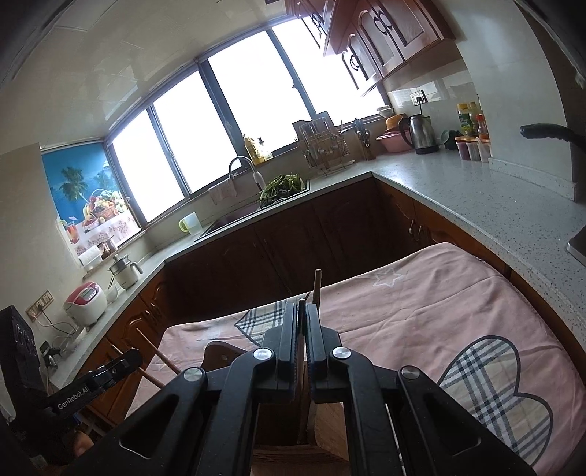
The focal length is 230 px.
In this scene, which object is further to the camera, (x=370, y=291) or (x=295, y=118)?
(x=295, y=118)

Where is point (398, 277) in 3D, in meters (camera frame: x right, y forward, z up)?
(0.195, 0.405, -0.050)

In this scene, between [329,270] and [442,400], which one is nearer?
[442,400]

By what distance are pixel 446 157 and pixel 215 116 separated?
177.0cm

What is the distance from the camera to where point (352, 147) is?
137.2 centimetres

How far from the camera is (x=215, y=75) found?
1.416 m

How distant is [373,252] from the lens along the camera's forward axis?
49.98 inches

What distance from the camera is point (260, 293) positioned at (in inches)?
56.18

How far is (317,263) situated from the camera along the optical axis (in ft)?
4.338

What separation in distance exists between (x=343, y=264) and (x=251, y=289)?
603 mm

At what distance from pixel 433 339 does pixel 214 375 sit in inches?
11.85

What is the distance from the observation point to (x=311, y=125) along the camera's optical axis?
1.322 m

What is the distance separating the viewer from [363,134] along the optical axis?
4.277ft

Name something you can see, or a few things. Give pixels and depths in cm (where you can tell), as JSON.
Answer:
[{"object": "grey L-shaped counter", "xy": [476, 205], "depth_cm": 39.0}, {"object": "thin dark chopstick", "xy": [301, 330]}, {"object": "wooden holder", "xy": [293, 454]}]

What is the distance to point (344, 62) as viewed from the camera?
1.178 meters

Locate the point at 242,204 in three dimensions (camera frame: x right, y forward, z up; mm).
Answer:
(-431, 1701, 368)

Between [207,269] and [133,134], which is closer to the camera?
[207,269]

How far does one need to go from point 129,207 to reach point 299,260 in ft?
6.376
